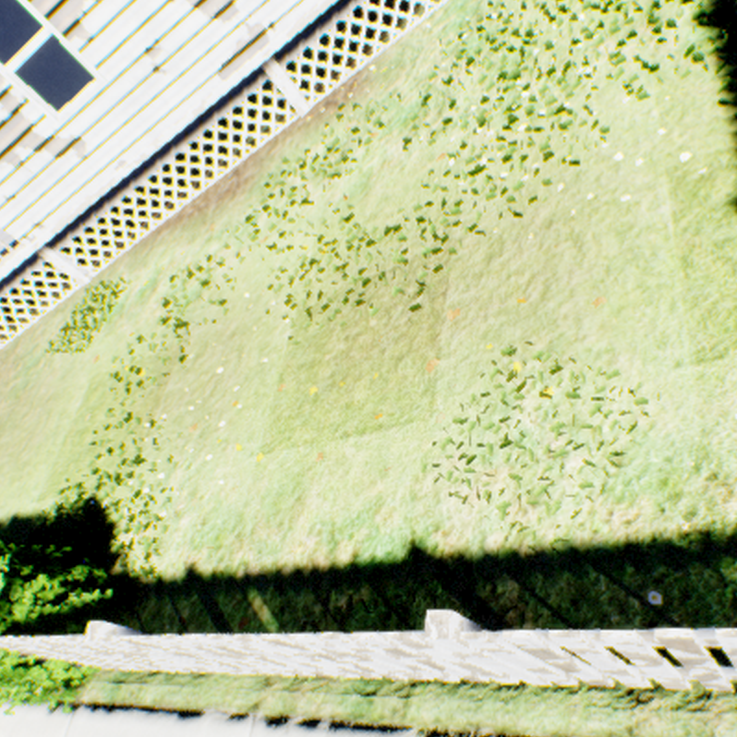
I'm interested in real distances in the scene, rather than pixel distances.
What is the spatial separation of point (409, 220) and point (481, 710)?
497 cm

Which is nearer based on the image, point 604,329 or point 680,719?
point 680,719

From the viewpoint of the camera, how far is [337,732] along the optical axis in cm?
365

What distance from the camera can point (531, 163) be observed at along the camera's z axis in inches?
237

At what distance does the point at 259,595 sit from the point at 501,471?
232 cm

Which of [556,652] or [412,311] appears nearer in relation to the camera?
[556,652]

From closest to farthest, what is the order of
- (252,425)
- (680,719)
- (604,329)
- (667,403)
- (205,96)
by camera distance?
(680,719)
(667,403)
(604,329)
(252,425)
(205,96)

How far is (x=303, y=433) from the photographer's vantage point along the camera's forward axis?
5.73 metres

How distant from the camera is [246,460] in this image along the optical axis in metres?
6.00

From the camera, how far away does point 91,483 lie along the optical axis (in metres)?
7.56

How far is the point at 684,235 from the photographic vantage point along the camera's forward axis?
4.42 m

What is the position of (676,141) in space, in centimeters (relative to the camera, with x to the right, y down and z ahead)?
(262, -188, 503)

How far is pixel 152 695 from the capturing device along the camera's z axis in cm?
480

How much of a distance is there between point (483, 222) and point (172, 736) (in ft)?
17.2

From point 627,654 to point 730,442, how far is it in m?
1.78

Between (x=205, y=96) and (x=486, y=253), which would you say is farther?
(x=205, y=96)

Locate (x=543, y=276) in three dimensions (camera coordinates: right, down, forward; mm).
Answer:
(1512, -760, 5043)

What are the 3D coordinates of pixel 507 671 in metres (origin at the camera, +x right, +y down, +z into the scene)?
(0.73, 1.60, 2.87)

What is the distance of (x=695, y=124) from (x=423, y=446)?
3528 mm

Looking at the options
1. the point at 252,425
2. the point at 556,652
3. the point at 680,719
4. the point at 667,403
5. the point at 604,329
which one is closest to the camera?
the point at 556,652

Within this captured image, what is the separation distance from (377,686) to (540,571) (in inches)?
52.5

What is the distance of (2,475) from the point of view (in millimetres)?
9185

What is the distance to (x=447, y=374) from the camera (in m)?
5.05
